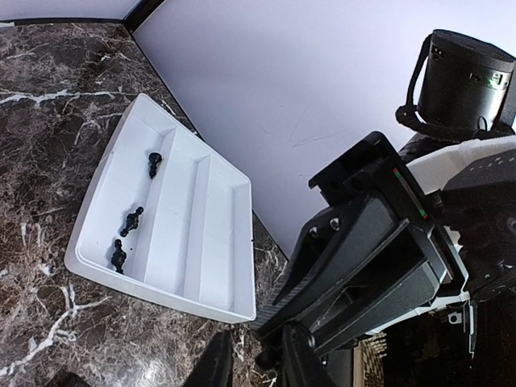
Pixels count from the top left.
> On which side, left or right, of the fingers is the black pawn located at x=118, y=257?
Left.
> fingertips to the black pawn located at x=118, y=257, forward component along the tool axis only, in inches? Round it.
6in.
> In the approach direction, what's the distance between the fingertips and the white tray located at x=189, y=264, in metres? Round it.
0.23m.
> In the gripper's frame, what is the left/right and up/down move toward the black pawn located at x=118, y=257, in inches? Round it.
Left by 6in / down by 3in.
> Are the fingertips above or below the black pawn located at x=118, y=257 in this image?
Below.
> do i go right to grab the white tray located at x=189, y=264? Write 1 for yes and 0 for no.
0
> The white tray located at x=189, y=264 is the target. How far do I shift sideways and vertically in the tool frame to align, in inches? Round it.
Left by 3in / down by 6in.
